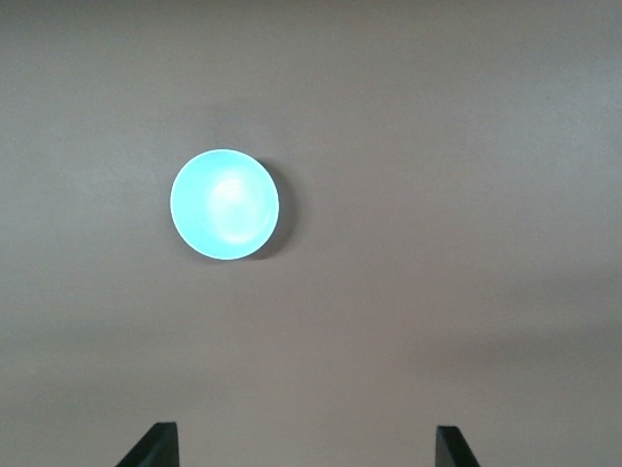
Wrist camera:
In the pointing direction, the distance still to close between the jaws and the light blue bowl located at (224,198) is 37 cm.
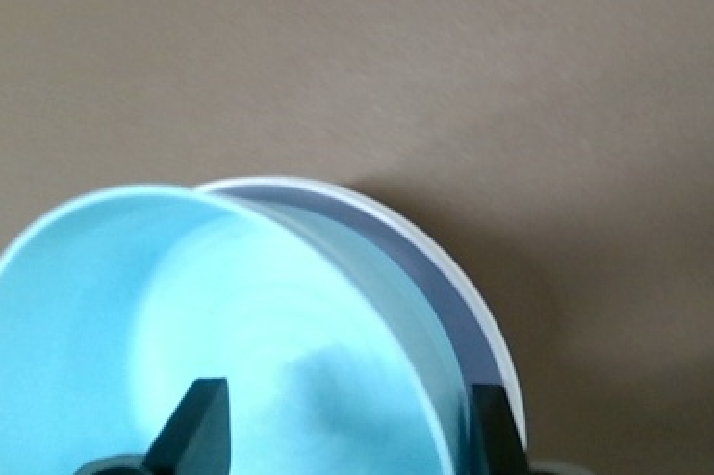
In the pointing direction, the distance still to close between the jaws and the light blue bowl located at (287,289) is 3 cm.
